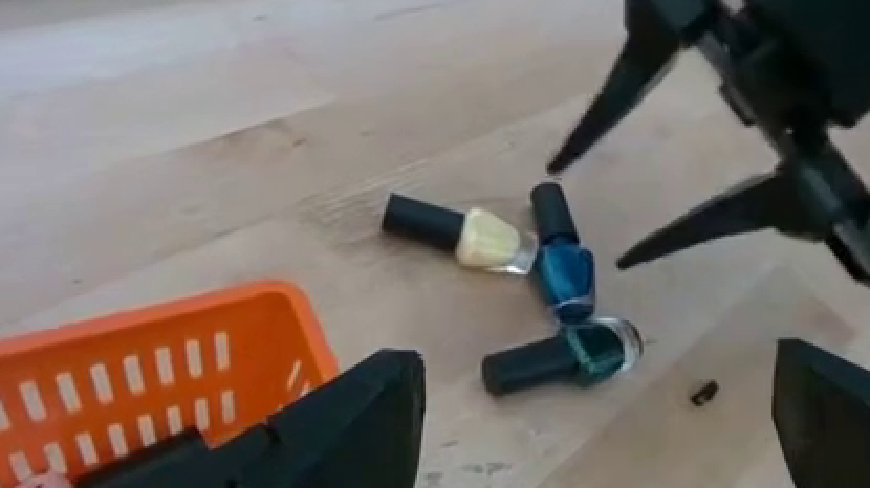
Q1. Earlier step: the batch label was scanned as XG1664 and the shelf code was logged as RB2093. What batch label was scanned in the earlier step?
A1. The batch label scanned was XG1664.

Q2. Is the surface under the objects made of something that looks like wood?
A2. Yes, it looks like wood.

Q3. Sideways, where's the basket at pixel (68, 405) compared to the fingertips? Use inches. No need to be exact.
A3. left: 5

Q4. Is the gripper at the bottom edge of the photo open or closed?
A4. It is open.

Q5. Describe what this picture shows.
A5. Three small bottles that look like nail polish lie on a light wooden surface near an orange plastic basket, with black gripper fingers in view.

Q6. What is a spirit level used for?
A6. A spirit level is used to check whether a surface is perfectly horizontal or vertical.

